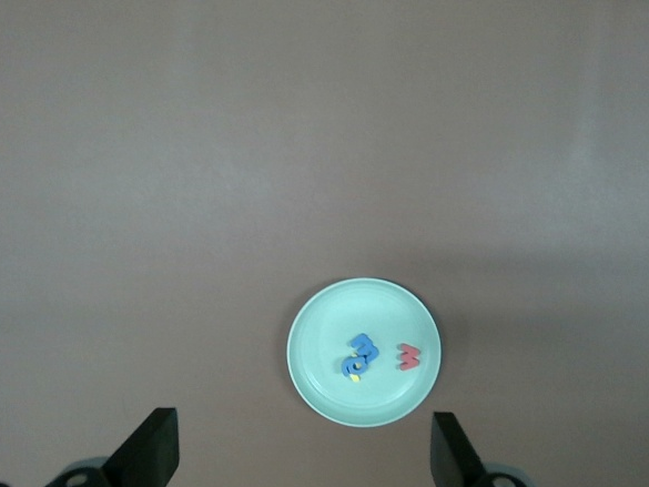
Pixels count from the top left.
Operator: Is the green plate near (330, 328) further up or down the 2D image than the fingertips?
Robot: up
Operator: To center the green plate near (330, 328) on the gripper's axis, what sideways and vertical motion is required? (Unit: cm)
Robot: right 1 cm; down 5 cm
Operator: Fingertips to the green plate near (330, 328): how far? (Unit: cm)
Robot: 41 cm
